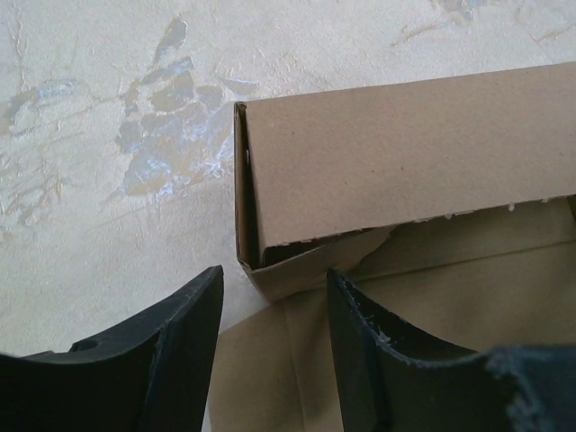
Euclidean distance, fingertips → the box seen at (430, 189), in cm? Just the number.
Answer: 7.7
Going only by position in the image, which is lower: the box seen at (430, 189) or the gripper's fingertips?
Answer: the gripper's fingertips
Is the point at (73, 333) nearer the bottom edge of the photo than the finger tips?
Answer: yes
